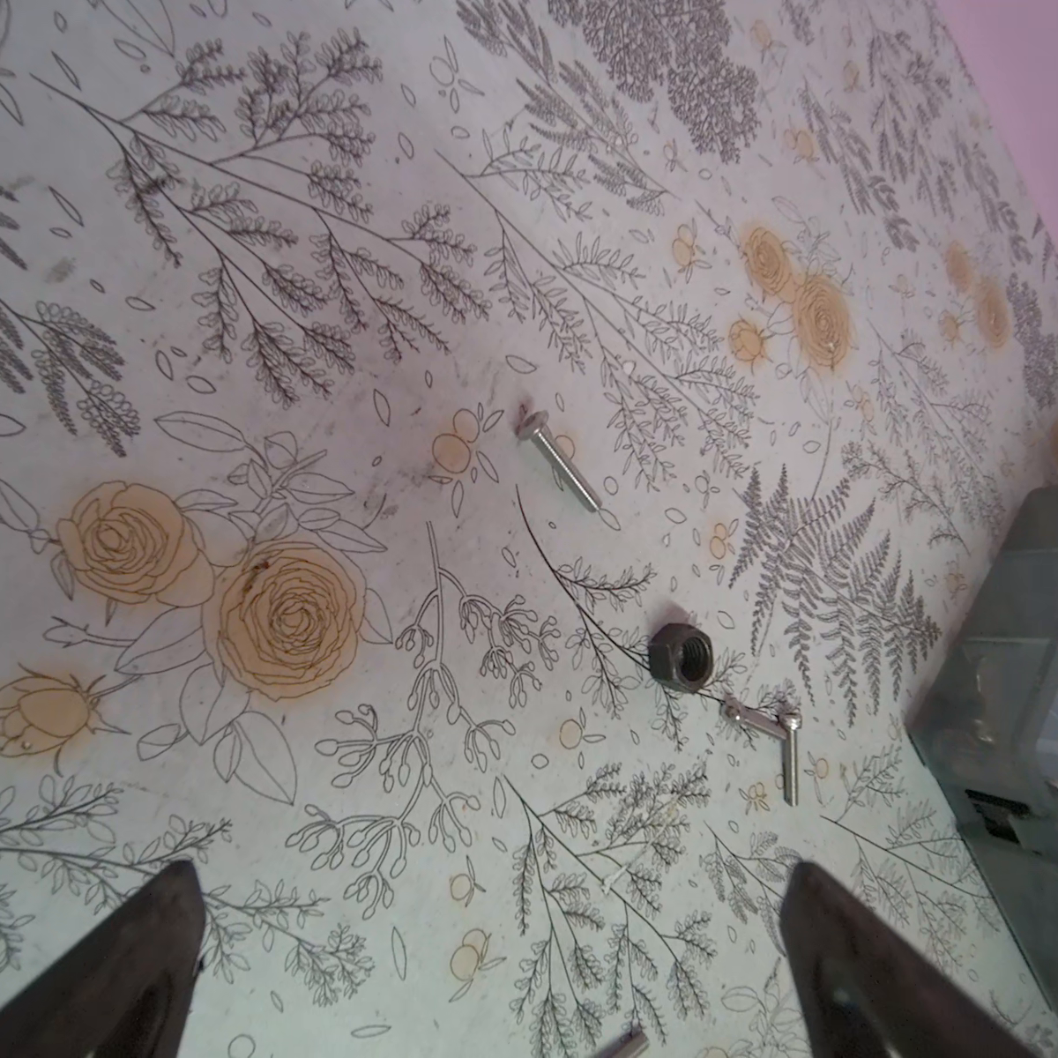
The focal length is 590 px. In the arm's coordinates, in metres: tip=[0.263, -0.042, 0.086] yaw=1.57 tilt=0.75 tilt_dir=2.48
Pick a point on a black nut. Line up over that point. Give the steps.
Black nut: pixel (681, 651)
Where the gripper would land: (362, 771)
Gap right in the picture: about 0.117 m
Gap up in the picture: about 0.026 m
Picture right, in the arm's axes = (cos(yaw), sin(yaw)) = (cos(1.57), sin(1.57)) = (0.001, 1.000)
Picture up, in the arm's axes = (-sin(yaw), cos(yaw)) = (-1.000, 0.001)
Move = gap right * picture right + gap up * picture up = 0.117 * (0.001, 1.000) + 0.026 * (-1.000, 0.001) = (-0.026, 0.117) m
New position = tip + move = (0.263, -0.042) + (-0.026, 0.117) = (0.237, 0.075) m
Length of the move = sqrt((-0.026)^2 + 0.117^2) = 0.120 m
Lined up before the move (within 0.02 m)? 0.120 >= 0.02, so no
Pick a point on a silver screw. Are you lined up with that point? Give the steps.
Silver screw: pixel (534, 431)
Where the gripper would land: (362, 771)
Gap right in the picture: about 0.051 m
Gap up in the picture: about 0.093 m
Picture right, in the arm's axes = (cos(yaw), sin(yaw)) = (cos(1.57), sin(1.57)) = (0.001, 1.000)
Picture up, in the arm's axes = (-sin(yaw), cos(yaw)) = (-1.000, 0.001)
Move = gap right * picture right + gap up * picture up = 0.051 * (0.001, 1.000) + 0.093 * (-1.000, 0.001) = (-0.093, 0.051) m
New position = tip + move = (0.263, -0.042) + (-0.093, 0.051) = (0.170, 0.009) m
Length of the move = sqrt((-0.093)^2 + 0.051^2) = 0.106 m
Lined up (within 0.02 m)? 0.106 >= 0.02, so no
